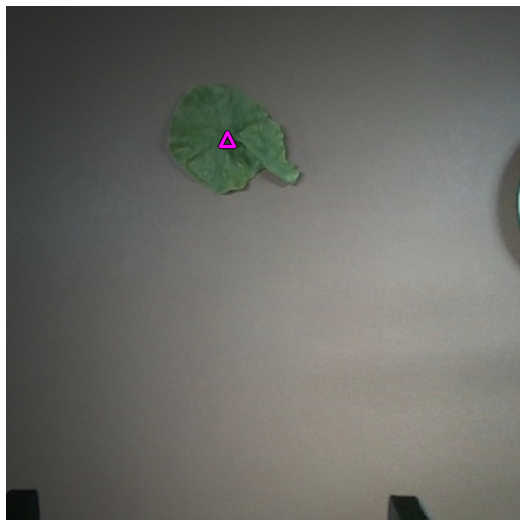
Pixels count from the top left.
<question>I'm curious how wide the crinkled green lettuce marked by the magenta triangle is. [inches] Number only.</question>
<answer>4.9</answer>
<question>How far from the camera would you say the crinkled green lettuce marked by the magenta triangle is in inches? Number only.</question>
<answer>25.0</answer>
